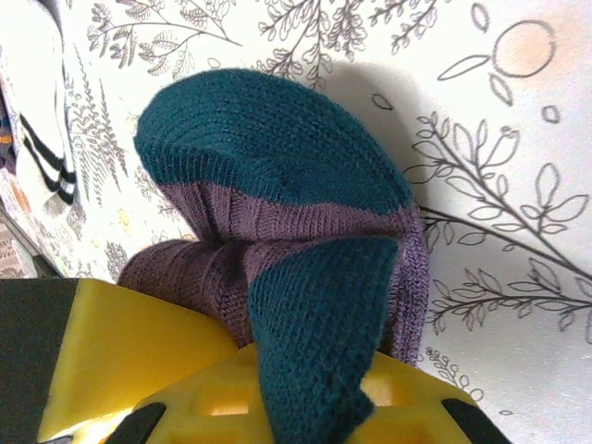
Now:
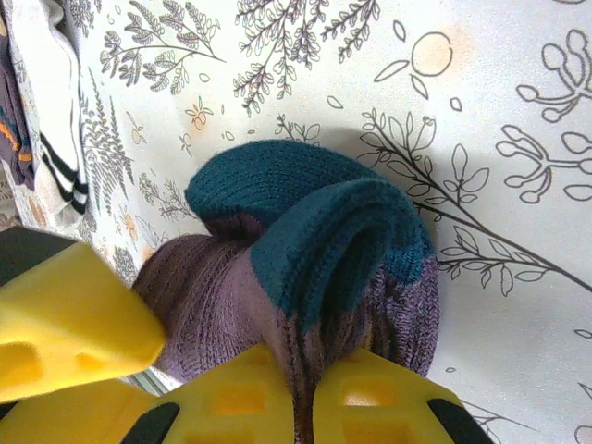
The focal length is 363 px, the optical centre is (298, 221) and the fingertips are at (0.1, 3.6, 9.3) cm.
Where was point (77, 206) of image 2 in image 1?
[64, 196]
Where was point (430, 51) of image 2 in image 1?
[521, 45]
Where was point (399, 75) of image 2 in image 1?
[473, 73]
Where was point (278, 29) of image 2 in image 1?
[311, 9]
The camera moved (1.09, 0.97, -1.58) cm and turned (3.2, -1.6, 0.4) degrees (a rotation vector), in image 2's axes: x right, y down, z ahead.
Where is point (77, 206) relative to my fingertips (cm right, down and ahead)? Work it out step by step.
In image 1: (64, 196)
Lens distortion: small
With the camera's turn undone = (64, 196) rotated by (-3.2, 1.6, -0.4) degrees = (78, 218)
Parallax in y = 218 - 206 = 12 px
Pixels from centre = 218 - 221 = -3 px
Depth = (focal length * move down - pixels from centre * move ahead) / parallax = (363 * 0.97 - (-3) * (-1.58)) / 12 = (352.11 - 4.74) / 12 = 347.37 / 12 = 28.9 cm
Right of the camera ≈ -17.9 cm
Down from the camera ≈ -1.2 cm
Offset = (right, down, depth) - fingertips = (-17.9, -1.2, 28.9) - (0.1, 3.6, 9.3) = (-18.0, -4.8, 19.6) cm
Between the fingers? no
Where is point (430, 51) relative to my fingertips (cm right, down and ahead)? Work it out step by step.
In image 1: (521, 45)
Lens distortion: small
With the camera's turn undone = (521, 45) rotated by (-3.2, 1.6, -0.4) degrees = (528, 65)
Parallax in x = 528 - 430 = 98 px
Pixels from centre = 528 - 298 = 230 px
Depth = (focal length * move right - pixels from centre * move ahead) / parallax = (363 * 1.09 - 230 * (-1.58)) / 98 = (395.67 - (-363.4)) / 98 = 759.07 / 98 = 7.7 cm
Right of the camera = (x - centre x) * depth / focal length = (430 - 298) * 7.7 / 363 = 2.8 cm
Down from the camera = (y - centre y) * depth / focal length = (51 - 221) * 7.7 / 363 = -3.6 cm
Offset = (right, down, depth) - fingertips = (2.8, -3.6, 7.7) - (0.1, 3.6, 9.3) = (2.7, -7.2, -1.6) cm
Between the fingers? no
